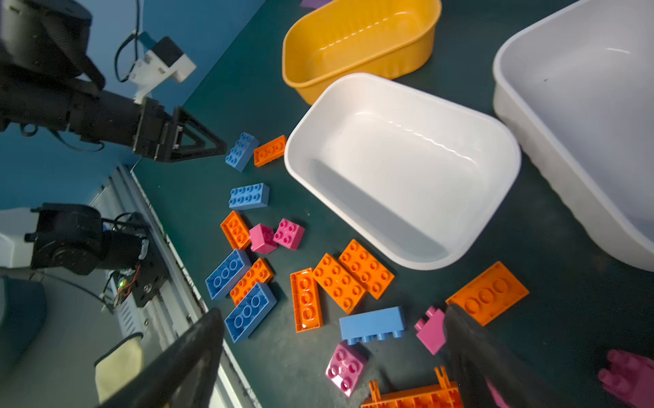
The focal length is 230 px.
Prompt: Starting at the camera, which would the arm touch after the longer straight move, the blue lego @ (230, 271) or the pink lego @ (430, 335)?
(A) the blue lego (B) the pink lego
Response: (A) the blue lego

Prompt: To move the view from the blue lego @ (230, 271) over to the pink lego @ (430, 335), should the frame pan right or left?
(A) right (B) left
Response: (A) right

Prompt: If the picture were rotated 90 degrees clockwise, would the blue brick @ (248, 313) appear above or below the pink lego @ (430, 335)?
(A) above (B) below
Response: (A) above

